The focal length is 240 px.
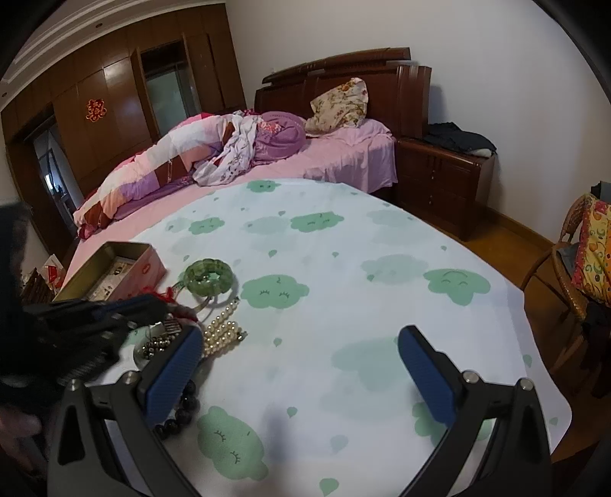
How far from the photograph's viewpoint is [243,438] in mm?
126

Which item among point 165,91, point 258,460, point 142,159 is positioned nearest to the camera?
point 258,460

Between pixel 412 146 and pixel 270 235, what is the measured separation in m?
1.158

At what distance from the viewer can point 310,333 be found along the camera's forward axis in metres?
0.188

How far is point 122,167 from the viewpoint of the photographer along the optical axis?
96.0 cm

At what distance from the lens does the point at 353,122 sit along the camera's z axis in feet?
3.873

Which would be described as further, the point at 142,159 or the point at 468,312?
the point at 142,159

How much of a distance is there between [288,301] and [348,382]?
0.320 ft

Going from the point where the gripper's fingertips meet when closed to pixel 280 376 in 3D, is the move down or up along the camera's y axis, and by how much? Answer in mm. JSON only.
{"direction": "down", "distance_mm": 51}

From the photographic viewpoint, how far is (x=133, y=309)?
136 millimetres

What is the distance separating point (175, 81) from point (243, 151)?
3.311 meters

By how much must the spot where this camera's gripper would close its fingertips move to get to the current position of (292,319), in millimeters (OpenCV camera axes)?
(-6, 15, 73)

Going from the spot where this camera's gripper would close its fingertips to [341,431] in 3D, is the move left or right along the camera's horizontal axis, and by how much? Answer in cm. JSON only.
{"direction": "right", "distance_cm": 2.7}

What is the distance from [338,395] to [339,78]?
1850mm

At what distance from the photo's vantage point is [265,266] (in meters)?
0.263

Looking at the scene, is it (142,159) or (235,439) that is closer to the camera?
(235,439)

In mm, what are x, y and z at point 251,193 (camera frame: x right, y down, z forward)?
(-83, -121, 402)

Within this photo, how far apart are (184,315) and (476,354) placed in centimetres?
24.1

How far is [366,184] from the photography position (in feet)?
3.689

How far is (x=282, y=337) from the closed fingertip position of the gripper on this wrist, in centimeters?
6.8

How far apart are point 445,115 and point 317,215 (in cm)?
143.9

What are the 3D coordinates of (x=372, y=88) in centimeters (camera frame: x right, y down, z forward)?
(47.3, -109.0, 113.3)

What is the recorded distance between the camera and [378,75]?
1.053 m

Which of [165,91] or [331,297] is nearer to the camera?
[331,297]

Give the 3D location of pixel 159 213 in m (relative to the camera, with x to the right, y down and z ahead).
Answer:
(-0.586, -0.200, 0.857)

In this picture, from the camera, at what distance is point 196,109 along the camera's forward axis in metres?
2.438

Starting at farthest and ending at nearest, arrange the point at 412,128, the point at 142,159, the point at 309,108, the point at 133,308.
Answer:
the point at 309,108, the point at 412,128, the point at 142,159, the point at 133,308
